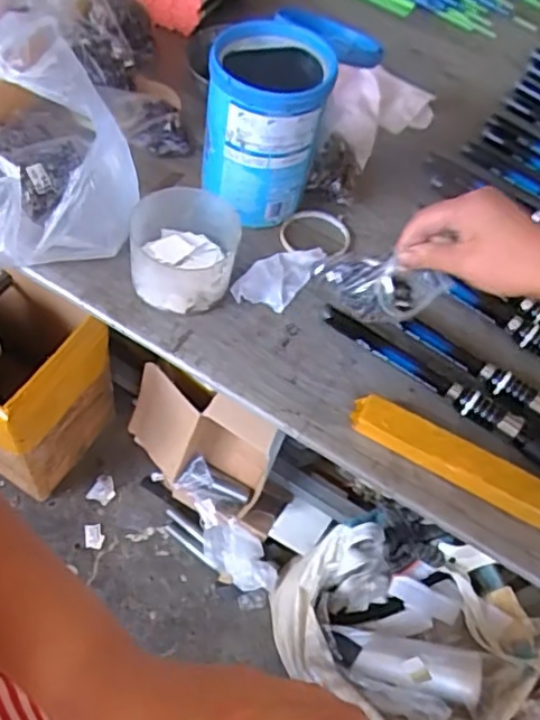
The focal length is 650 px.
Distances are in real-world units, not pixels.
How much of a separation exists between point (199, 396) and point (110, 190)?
56.8 centimetres

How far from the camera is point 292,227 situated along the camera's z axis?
0.806 m

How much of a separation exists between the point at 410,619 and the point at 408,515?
155 mm

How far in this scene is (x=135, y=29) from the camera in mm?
873

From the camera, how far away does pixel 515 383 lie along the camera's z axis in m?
0.682

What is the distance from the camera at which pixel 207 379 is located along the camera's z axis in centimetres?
66.2

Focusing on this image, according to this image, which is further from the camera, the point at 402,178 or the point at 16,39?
the point at 402,178

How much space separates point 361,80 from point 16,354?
856mm

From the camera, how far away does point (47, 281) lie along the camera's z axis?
693mm

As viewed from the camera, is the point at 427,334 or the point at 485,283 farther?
the point at 427,334

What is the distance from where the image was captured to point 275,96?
650 millimetres

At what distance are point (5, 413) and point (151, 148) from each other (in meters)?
0.502

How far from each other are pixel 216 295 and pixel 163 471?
2.355 feet

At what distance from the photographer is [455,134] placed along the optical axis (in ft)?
3.062

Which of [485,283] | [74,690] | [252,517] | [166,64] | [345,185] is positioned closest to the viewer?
[74,690]

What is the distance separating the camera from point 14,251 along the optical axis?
0.654 meters

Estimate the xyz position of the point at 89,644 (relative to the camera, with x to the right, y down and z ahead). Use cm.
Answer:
(-8.2, 13.0, 27.9)

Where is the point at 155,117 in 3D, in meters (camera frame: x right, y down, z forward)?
(-0.142, -0.292, 0.791)

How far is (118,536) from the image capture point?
4.359 ft

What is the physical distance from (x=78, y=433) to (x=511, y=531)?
925 mm

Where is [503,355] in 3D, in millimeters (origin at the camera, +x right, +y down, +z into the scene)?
(253, -3, 745)

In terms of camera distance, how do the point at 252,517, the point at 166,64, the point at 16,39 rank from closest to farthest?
the point at 16,39, the point at 166,64, the point at 252,517

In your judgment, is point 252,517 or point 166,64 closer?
point 166,64
